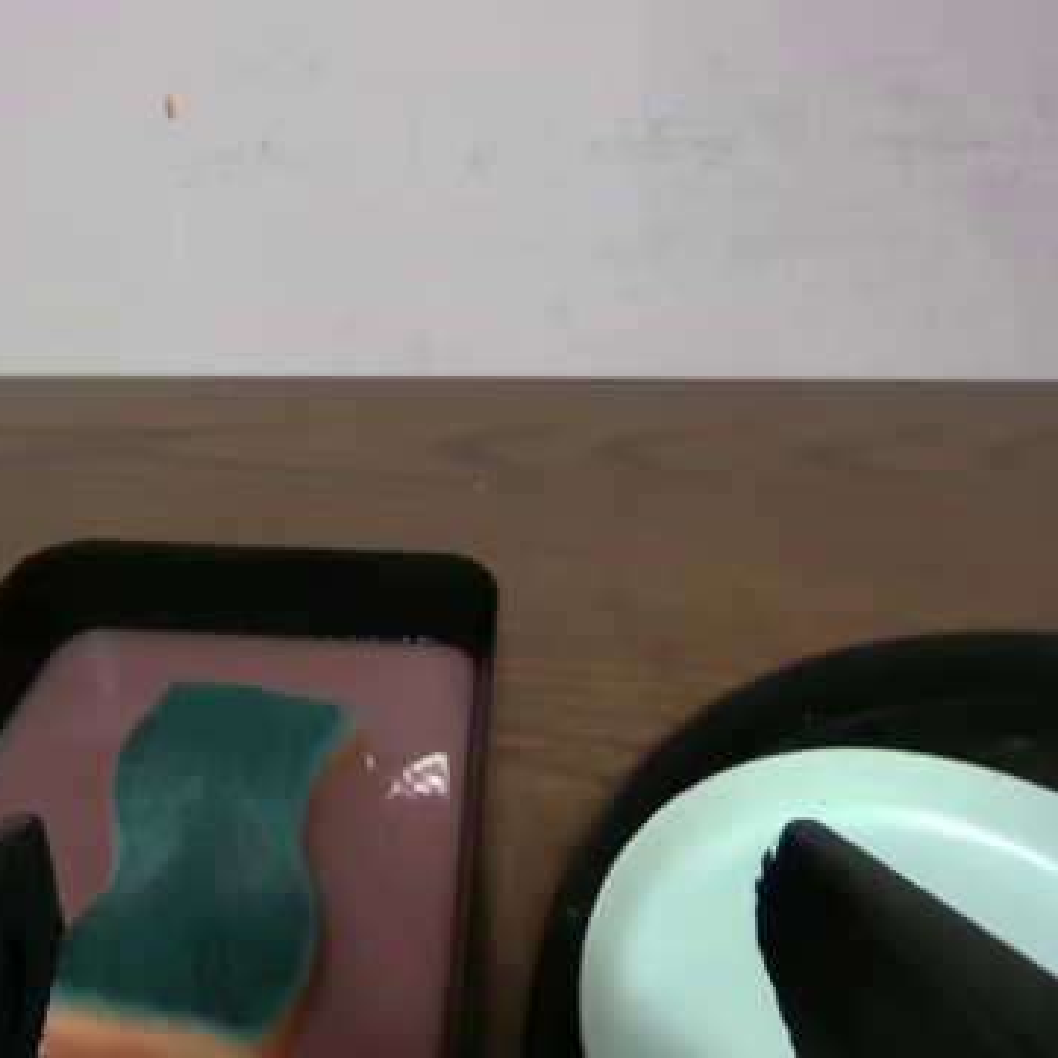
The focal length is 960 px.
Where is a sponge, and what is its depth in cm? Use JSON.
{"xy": [201, 856], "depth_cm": 26.2}
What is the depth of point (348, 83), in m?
0.520
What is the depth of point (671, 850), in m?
0.274
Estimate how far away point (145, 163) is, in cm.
55.2
